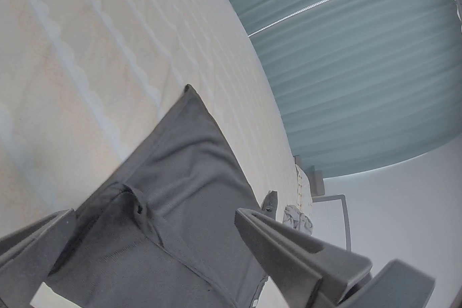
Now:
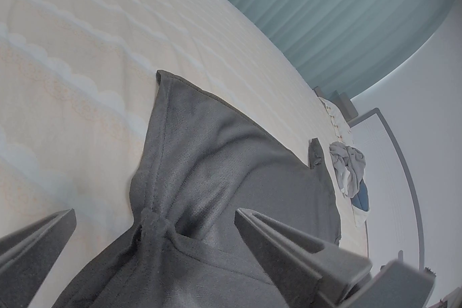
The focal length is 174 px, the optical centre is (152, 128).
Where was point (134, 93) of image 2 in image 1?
[166, 95]
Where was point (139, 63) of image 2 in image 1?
[175, 77]
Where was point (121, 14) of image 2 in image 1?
[175, 34]
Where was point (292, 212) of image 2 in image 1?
[235, 228]
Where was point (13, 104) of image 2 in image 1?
[97, 66]
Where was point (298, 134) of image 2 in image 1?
[263, 181]
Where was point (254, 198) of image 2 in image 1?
[213, 199]
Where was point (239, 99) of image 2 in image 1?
[228, 132]
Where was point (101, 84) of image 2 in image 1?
[150, 80]
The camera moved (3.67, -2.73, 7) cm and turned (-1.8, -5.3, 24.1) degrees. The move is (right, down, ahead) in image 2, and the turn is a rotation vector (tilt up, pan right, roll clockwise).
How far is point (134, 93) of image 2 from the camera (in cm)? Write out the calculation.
In image 1: (166, 95)
Lens distortion: small
With the camera's turn undone = (166, 95) rotated by (1.8, 5.3, -24.1) degrees = (166, 83)
Shift in x = 166 − 134 = 32 px
Pixels from centre = 166 − 152 = 14 px
Depth = (focal length × move right − pixels from centre × move ahead) / shift = (174 × 3.67 − 14 × 7) / 32 = (638.58 − 98) / 32 = 540.58 / 32 = 16.9 cm
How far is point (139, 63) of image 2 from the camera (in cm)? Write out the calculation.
In image 1: (175, 77)
Lens distortion: small
With the camera's turn undone = (175, 77) rotated by (1.8, 5.3, -24.1) degrees = (167, 62)
Shift in x = 167 − 139 = 28 px
Pixels from centre = 167 − 152 = 15 px
Depth = (focal length × move right − pixels from centre × move ahead) / shift = (174 × 3.67 − 15 × 7) / 28 = (638.58 − 105) / 28 = 533.58 / 28 = 19.1 cm
